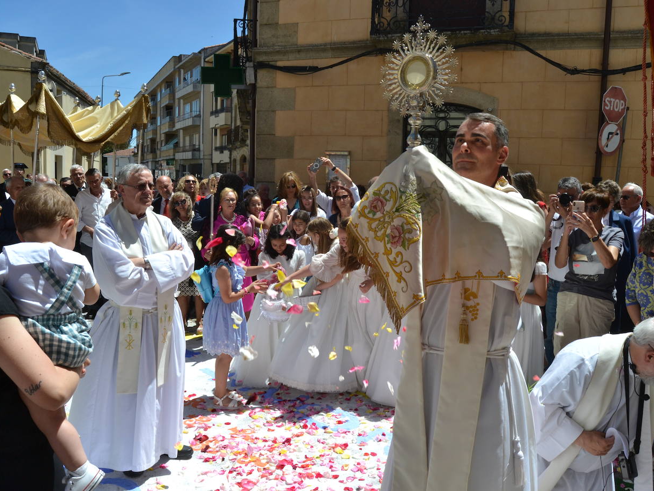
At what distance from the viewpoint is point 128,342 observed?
375 cm

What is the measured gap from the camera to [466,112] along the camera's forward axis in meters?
10.2

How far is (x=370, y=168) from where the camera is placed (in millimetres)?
10570

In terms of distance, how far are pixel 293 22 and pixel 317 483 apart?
917 cm

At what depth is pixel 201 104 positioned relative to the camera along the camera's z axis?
5179 centimetres

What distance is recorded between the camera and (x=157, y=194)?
9650 millimetres

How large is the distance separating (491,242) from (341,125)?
877 centimetres

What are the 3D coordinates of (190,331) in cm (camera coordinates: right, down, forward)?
(-189, 119, 773)

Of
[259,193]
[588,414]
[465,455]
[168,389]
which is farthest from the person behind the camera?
[259,193]

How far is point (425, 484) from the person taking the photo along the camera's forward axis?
240 cm

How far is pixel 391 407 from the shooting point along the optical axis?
16.9 ft

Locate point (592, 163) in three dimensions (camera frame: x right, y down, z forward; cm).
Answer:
(445, -138, 953)

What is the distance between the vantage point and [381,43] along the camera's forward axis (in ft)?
33.5

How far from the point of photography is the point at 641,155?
30.3 feet

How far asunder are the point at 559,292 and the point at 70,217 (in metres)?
4.53

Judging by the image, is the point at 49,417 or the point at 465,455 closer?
the point at 49,417

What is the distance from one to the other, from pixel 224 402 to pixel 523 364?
281cm

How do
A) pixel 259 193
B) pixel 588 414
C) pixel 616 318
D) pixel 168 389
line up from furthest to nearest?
pixel 259 193, pixel 616 318, pixel 168 389, pixel 588 414

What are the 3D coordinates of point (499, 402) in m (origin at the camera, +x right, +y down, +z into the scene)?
(0.73, 0.66, 2.39)

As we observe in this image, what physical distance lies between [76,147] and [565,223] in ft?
21.4

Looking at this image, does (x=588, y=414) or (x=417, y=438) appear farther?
(x=588, y=414)

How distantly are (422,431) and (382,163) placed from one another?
334 inches

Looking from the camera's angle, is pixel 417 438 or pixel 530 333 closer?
pixel 417 438
